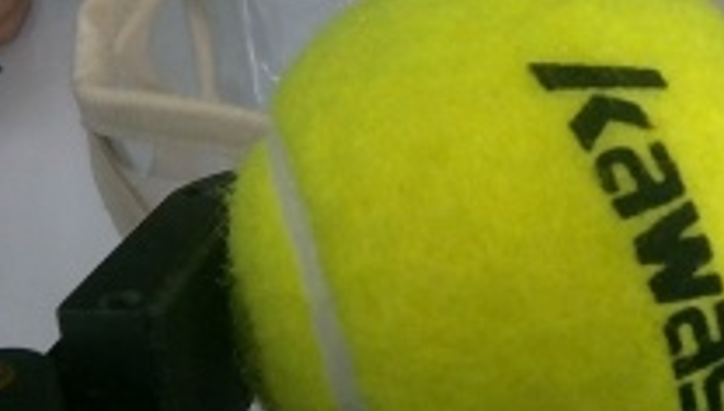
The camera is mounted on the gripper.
Looking through the camera, the yellow tennis ball at pixel (541, 262) is about 5.9 centimetres away.
From the lens, the spot at pixel (530, 242) is about 6.0 centimetres away.
The spot at pixel (290, 144) has a depth from the camera of 7.2 centimetres.
The direct distance between the yellow tennis ball at pixel (541, 262) and the spot at pixel (544, 304) works out to 0.3 centimetres.
The camera is separated from the spot at pixel (649, 360) by 5.9 centimetres.
Measured from the camera, the spot at pixel (544, 304) is 5.9 centimetres away.
In the real scene, the spot at pixel (666, 200) and the spot at pixel (179, 290) are separated by 4.7 centimetres, point to point.
In this image, the depth of the spot at pixel (321, 109) is roughly 7.1 centimetres.
